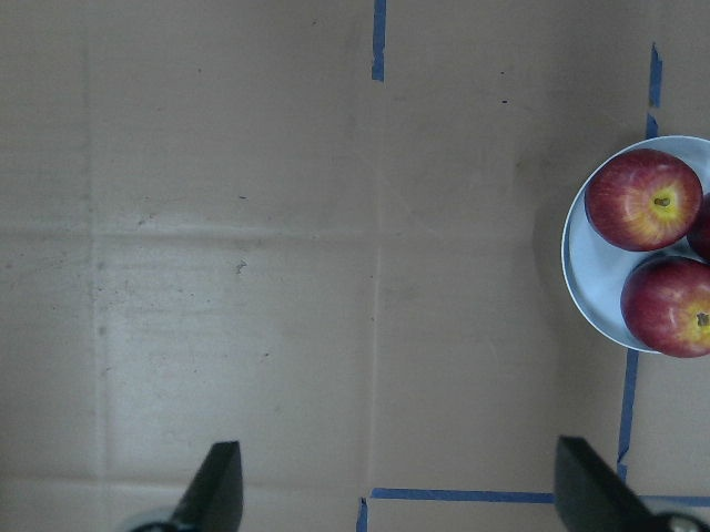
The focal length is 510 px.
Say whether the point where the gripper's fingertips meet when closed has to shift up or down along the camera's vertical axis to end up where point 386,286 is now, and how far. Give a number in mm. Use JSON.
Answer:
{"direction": "up", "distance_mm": 39}

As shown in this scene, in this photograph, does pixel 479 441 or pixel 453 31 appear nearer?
pixel 453 31

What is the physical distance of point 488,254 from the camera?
0.452 m

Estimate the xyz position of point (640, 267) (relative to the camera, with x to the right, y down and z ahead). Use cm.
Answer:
(23.7, 0.4, 43.4)

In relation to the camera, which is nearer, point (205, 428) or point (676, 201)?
point (676, 201)

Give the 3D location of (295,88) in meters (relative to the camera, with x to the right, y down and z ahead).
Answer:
(-0.057, -0.149, 0.438)

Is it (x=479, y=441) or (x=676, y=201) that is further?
(x=479, y=441)

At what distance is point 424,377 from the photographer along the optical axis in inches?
18.25

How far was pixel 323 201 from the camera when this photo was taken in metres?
0.448

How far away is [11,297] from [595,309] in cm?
51.8

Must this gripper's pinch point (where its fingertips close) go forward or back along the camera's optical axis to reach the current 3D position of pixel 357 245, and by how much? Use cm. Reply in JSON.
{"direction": "forward", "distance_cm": 29.2}

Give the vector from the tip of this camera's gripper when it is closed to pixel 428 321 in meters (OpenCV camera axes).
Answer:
(0.049, -0.007, 0.299)

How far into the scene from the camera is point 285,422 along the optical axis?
1.537 ft

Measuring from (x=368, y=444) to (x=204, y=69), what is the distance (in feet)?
1.190

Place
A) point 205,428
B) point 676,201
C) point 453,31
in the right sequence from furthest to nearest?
1. point 205,428
2. point 453,31
3. point 676,201

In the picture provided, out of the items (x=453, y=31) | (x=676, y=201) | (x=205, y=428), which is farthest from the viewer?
(x=205, y=428)

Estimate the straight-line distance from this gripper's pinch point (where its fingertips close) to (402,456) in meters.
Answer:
0.335

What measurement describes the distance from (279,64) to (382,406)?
0.314m

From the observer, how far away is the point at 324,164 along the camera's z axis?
0.444 meters

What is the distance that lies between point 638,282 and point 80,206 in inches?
18.84

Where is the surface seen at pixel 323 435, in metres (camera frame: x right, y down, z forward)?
(-0.035, 0.158, 0.470)

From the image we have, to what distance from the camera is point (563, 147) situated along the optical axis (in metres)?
0.442

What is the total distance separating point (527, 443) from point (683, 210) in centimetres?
24.1

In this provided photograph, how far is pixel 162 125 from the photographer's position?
1.448ft

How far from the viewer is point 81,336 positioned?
461mm

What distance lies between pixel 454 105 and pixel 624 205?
0.159 meters

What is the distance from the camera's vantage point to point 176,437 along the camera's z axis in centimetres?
47.0
